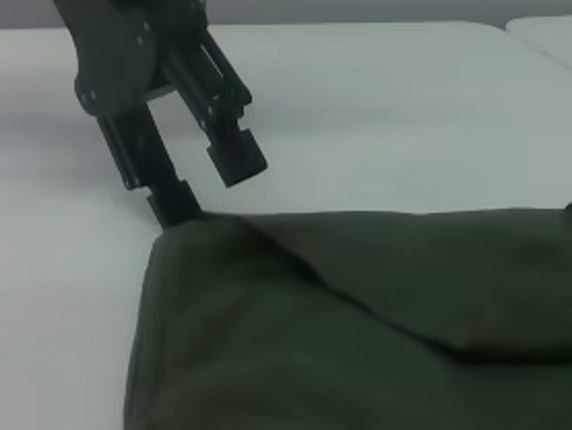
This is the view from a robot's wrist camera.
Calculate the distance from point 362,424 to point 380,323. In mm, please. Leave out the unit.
78

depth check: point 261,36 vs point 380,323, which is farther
point 261,36

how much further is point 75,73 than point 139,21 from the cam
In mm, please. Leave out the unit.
248

